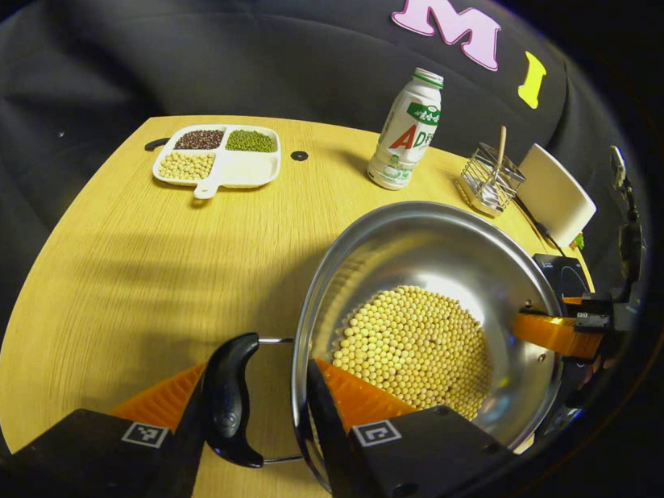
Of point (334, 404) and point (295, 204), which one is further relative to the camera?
point (295, 204)

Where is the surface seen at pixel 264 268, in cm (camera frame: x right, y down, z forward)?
(-5.8, 2.0, 21.7)

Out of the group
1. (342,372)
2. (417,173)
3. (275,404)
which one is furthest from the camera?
(417,173)

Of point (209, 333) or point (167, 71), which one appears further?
point (167, 71)

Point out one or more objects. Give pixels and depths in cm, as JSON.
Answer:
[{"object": "light wooden table", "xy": [131, 277], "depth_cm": 16.7}, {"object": "black side handle", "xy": [232, 398], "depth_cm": 8.8}, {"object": "shiny steel pot", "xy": [429, 277], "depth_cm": 24.6}]

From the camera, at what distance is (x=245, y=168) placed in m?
0.276

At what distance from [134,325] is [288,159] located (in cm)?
30.5

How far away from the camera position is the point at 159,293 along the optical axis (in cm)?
16.9

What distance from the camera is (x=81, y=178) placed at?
37.9cm

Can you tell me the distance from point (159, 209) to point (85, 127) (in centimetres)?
42.7

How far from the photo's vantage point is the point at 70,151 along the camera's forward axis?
31.7 centimetres

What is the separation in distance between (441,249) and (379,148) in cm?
18.6

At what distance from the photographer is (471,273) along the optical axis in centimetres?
24.7

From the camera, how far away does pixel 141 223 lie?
0.203 metres

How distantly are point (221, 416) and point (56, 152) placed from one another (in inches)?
27.27

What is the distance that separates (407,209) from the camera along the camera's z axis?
0.198 meters

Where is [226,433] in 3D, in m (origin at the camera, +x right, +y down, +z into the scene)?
(-0.035, 0.086, 0.072)

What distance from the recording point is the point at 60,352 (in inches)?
3.92
